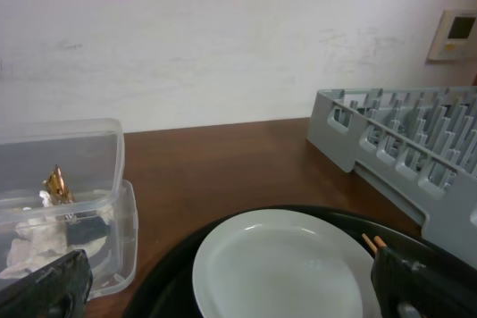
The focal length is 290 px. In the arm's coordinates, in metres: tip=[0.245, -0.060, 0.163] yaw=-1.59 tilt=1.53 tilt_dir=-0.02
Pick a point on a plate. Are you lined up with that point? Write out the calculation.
Plate: pixel (282, 267)
Spot straight below the gripper: below the picture
Gap right in the picture ≈ 0.063 m
Gap up in the picture ≈ 0.154 m
Picture right, in the arm's axes = (cos(yaw), sin(yaw)) = (cos(-1.59), sin(-1.59)) = (-0.019, -1.000)
Picture up, in the arm's axes = (-sin(yaw), cos(yaw)) = (1.000, -0.019)
Move = gap right × picture right + gap up × picture up = 0.063 × (-0.019, -1.000) + 0.154 × (1.000, -0.019) = (0.153, -0.066) m
Target = tip + move = (0.245, -0.060) + (0.153, -0.066) = (0.398, -0.126) m
Length of the move = √(0.153² + (-0.066)²) = 0.167 m
Lined up (within 0.02 m)? 0.167 ≥ 0.02, so no
